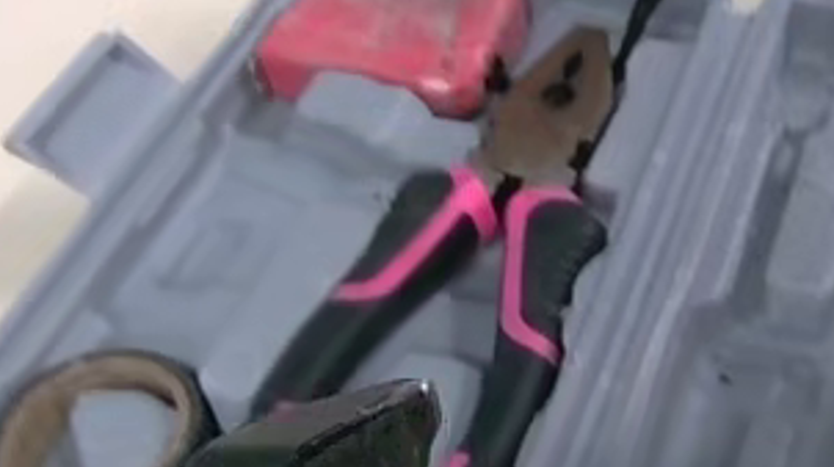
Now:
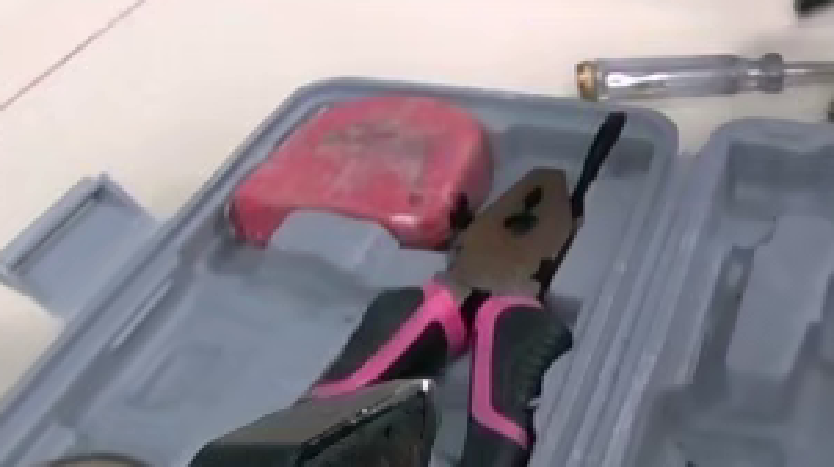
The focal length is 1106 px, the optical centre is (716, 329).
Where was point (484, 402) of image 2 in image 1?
[513, 310]
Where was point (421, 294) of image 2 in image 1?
[450, 181]
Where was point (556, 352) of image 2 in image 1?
[589, 254]
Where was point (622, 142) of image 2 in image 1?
out of view
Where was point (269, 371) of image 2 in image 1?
[296, 259]
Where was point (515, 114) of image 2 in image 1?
out of view
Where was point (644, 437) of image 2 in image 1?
[676, 358]
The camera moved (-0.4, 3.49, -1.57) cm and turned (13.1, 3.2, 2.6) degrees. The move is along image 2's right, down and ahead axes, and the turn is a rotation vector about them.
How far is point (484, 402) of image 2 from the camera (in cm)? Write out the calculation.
Same point in image 1: (513, 310)
Lens distortion: small
Corrected for the turn = (513, 310) rotated by (-13.1, -3.2, -2.6) degrees = (448, 579)
Shift in y = 579 - 402 = 177 px
Pixels from centre = 579 - 329 = 250 px
Depth = (focal length × move down - pixels from centre × move ahead) / shift = (1106 × 3.49 - 250 × (-1.57)) / 177 = (3859.94 - (-392.5)) / 177 = 4252.44 / 177 = 24.0 cm
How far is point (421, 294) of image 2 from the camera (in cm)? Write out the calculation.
Same point in image 1: (450, 181)
Lens distortion: small
Corrected for the turn = (450, 181) rotated by (-13.1, -3.2, -2.6) degrees = (384, 449)
Shift in y = 449 - 294 = 155 px
Pixels from centre = 449 - 329 = 120 px
Depth = (focal length × move down - pixels from centre × move ahead) / shift = (1106 × 3.49 - 120 × (-1.57)) / 155 = (3859.94 - (-188.4)) / 155 = 4048.34 / 155 = 26.1 cm
